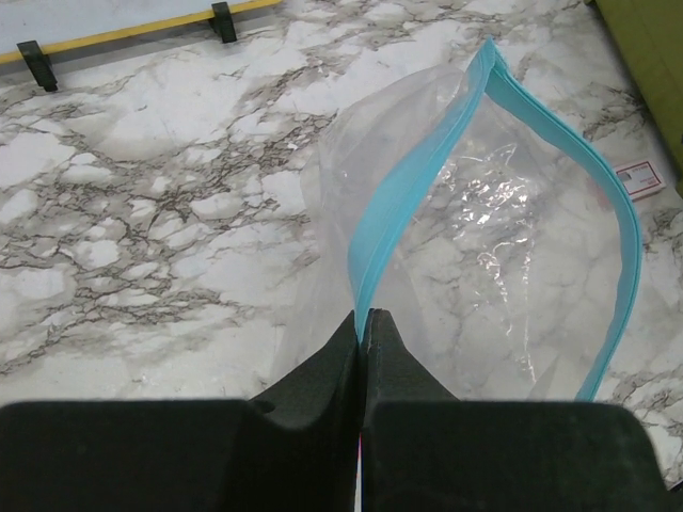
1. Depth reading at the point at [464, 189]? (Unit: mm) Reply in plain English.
About 417mm from the camera.
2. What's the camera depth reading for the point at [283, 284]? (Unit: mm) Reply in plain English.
The point at [283, 284] sits about 372mm away.
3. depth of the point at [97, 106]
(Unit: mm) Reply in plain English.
It's roughly 401mm from the lens.
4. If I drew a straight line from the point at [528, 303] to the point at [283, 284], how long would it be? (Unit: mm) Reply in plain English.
210mm or so.
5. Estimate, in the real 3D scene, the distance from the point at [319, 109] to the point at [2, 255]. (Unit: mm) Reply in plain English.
The distance is about 269mm.
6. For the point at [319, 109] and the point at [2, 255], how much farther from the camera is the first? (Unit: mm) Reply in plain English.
Around 68mm deeper.
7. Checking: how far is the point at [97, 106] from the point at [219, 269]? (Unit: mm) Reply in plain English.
Roughly 173mm.
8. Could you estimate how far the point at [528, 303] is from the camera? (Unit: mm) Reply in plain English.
It's 389mm away.
